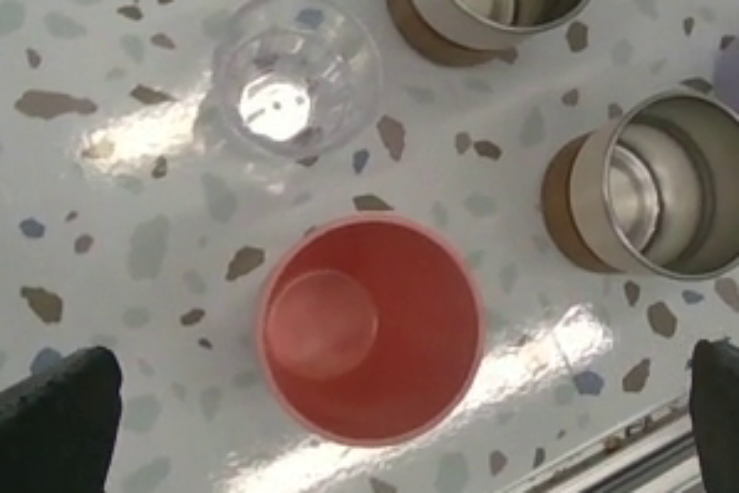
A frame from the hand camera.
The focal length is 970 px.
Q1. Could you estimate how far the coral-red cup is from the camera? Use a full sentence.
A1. The distance between the lens and the coral-red cup is 425 mm.

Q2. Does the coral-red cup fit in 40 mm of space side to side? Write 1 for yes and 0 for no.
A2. 0

